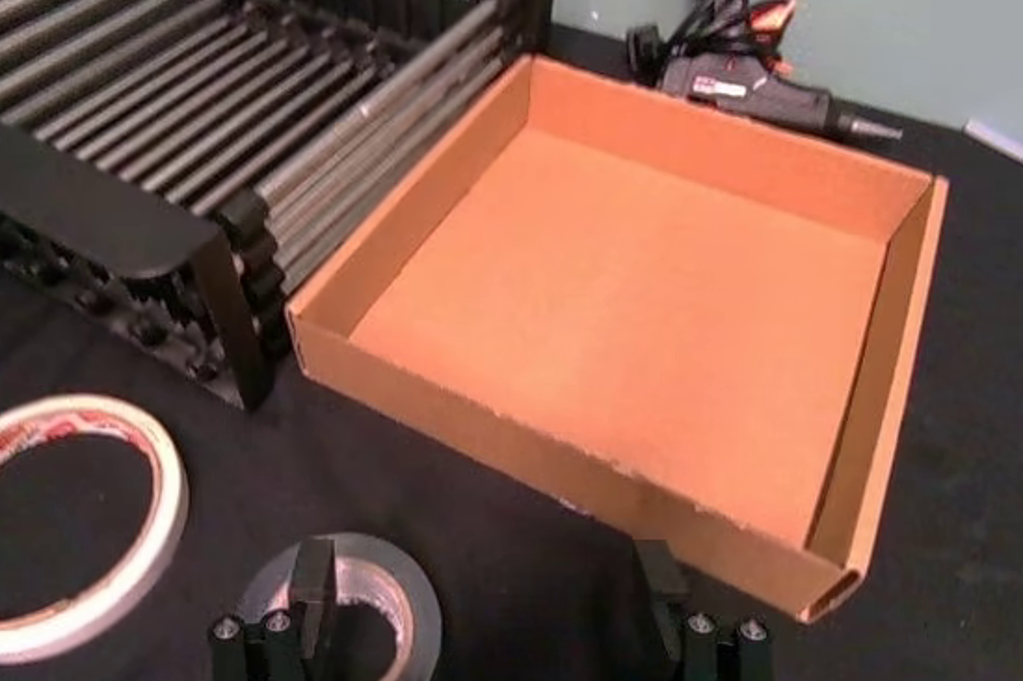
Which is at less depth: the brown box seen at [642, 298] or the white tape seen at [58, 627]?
the white tape
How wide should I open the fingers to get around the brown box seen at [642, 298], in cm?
20.1 cm
